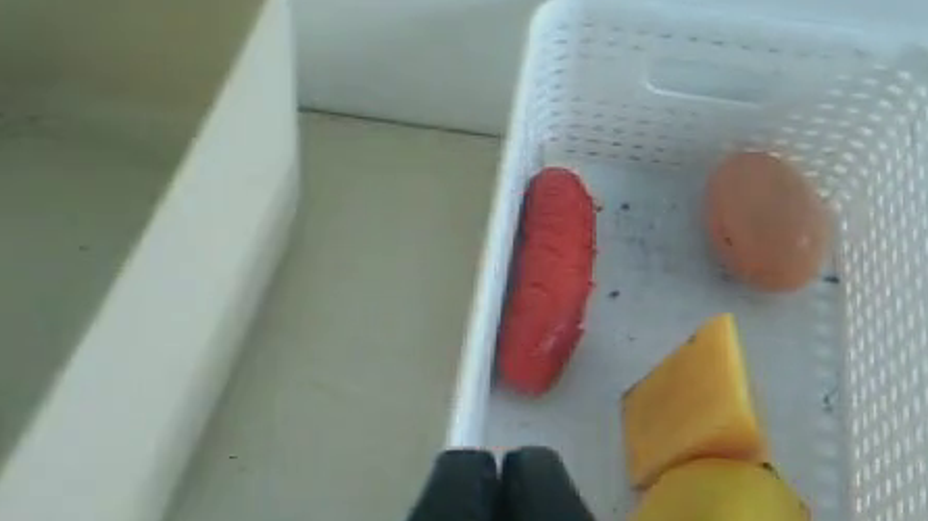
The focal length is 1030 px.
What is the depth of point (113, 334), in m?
0.233
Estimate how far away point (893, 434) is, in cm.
33.1
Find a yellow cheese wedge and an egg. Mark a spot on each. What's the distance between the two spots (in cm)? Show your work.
Yellow cheese wedge: at (689, 413), depth ≈ 32.1 cm
Egg: at (768, 221), depth ≈ 37.7 cm
Difference in the image plane ≈ 7.3 cm
Depth difference = 37.7 - 32.1 = 5.6 cm
Distance = √(difference in the image plane² + depth difference²) = √(7.3² + 5.6²) = 9.2 cm
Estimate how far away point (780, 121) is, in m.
0.390
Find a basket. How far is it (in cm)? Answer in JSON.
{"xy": [868, 374], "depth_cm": 36.0}
